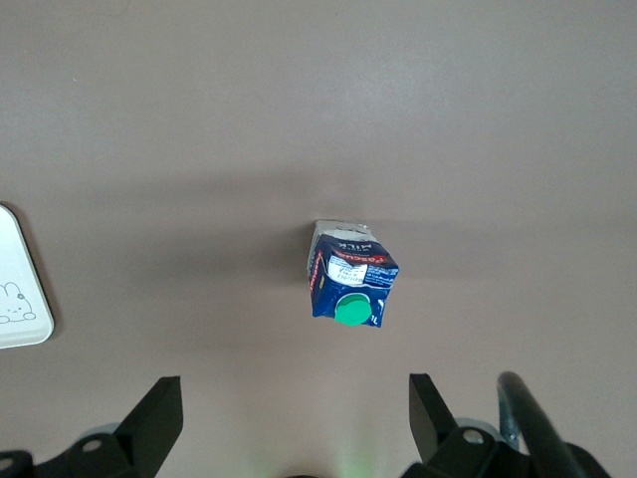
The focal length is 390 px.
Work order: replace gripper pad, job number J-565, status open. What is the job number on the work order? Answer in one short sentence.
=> The job number is J-565.
what is distance of the milk at (350,274) to the camera
Report lengths in mm.
=> 345
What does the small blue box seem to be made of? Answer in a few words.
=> Coated cardboard
Depth reading at the point at (519,186), in mm?
=> 527
Which would the camera see as farther away: the point at (140,355) or the point at (361,302)?
=> point at (140,355)
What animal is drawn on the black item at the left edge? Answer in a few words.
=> The item is white, with a bunny-like drawing.
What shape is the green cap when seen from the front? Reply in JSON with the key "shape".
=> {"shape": "round"}
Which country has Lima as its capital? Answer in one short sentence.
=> Lima is the capital of Peru.
Can you tell how far the point at (286,186) is from the camera, in mm?
=> 528
